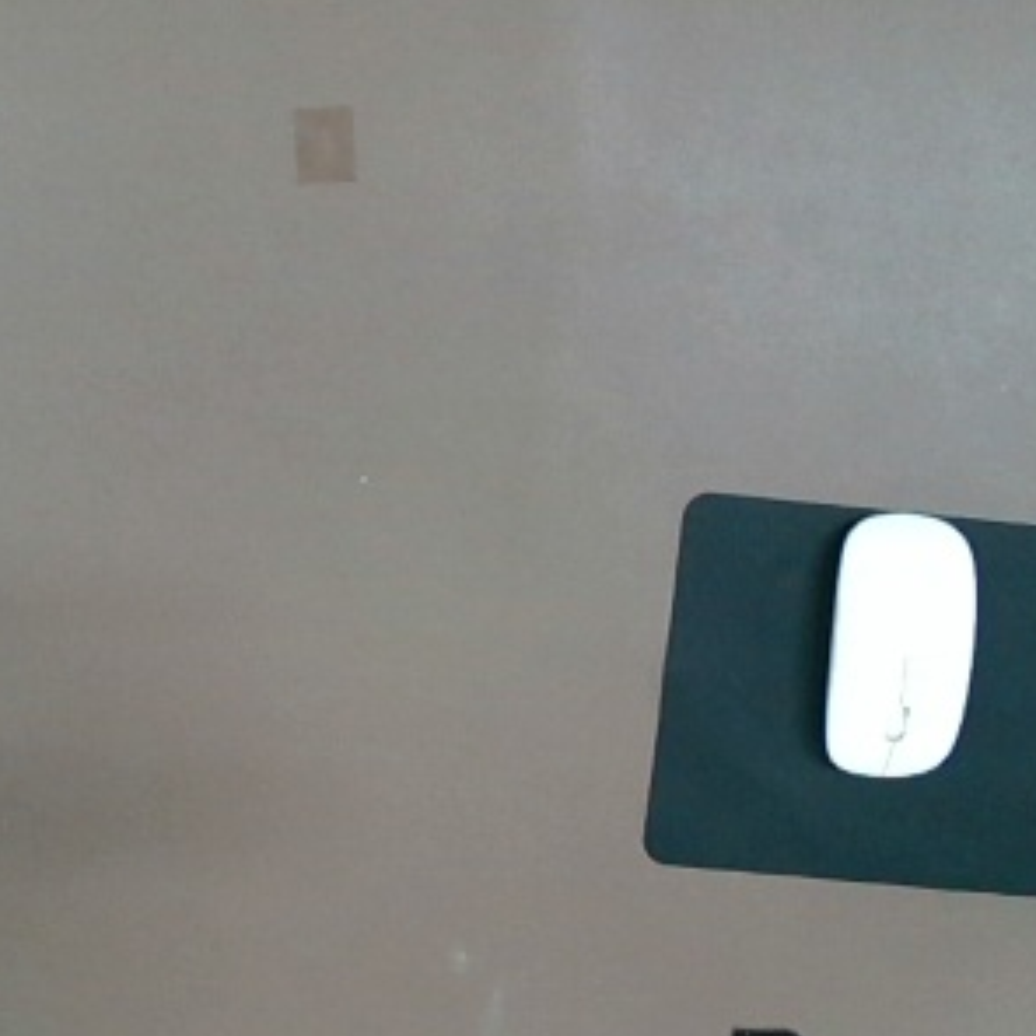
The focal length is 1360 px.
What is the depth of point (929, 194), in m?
0.555
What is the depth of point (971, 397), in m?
0.567
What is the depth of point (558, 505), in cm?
57.0
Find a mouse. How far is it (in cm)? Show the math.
Position in the image: (904, 628)
Edge pixels: (893, 775), (911, 517)
Size in the image = sqrt((911 - 893)**2 + (775 - 517)**2) = 259 px
Real size ~ 11.0 cm
Depth = focal length * real size / size in the image = 1360 * 11.0 / 259 = 57.8 cm
